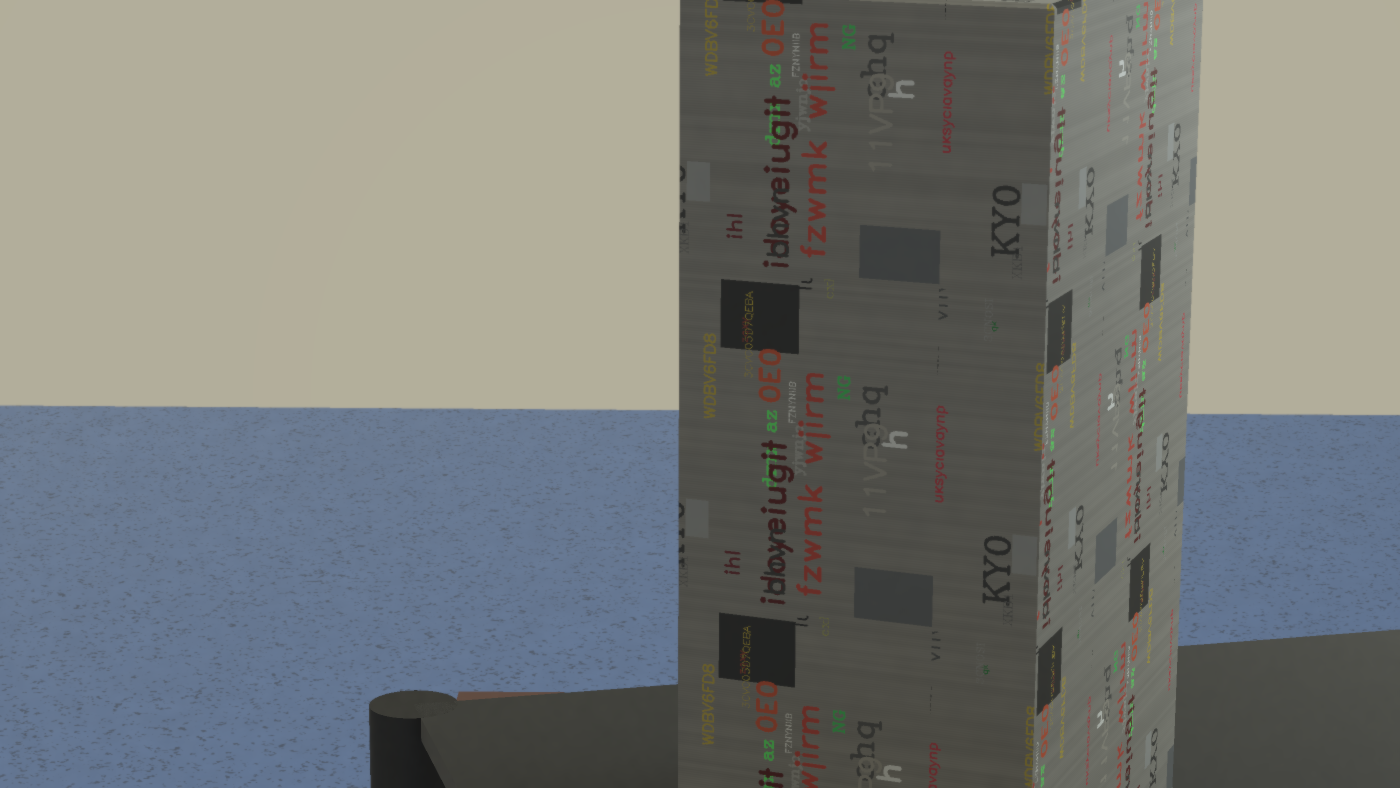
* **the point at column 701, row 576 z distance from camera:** 21.6 inches.
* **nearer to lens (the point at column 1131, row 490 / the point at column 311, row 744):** The point at column 1131, row 490.
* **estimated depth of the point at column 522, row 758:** 26.0 inches.
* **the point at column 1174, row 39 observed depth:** 22.7 inches.
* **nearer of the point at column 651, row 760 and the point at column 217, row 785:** The point at column 651, row 760.
